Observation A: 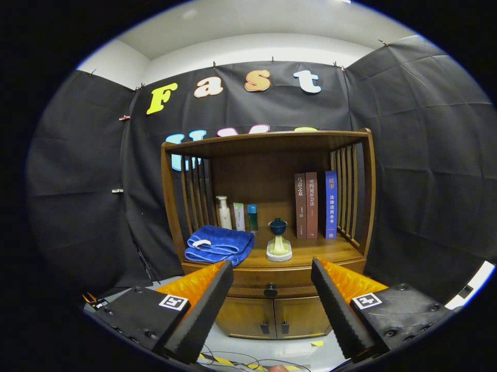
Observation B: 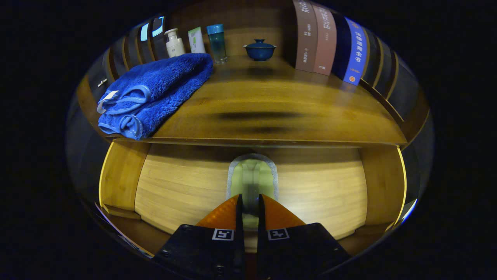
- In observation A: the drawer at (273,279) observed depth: 0.372 m
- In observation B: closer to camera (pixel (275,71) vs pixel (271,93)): Pixel (271,93)
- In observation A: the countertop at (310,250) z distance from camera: 0.453 m
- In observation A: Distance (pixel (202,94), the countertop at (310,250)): 1.445 m
